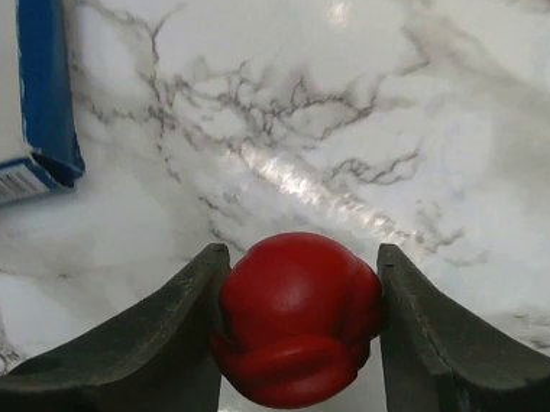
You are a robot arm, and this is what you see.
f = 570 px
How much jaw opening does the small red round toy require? 0.032 m
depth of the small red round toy 0.106 m
